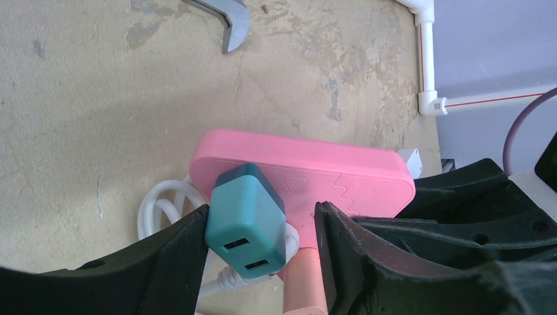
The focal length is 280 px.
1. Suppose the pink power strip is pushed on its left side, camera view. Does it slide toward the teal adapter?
no
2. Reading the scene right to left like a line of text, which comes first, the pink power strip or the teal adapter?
the pink power strip
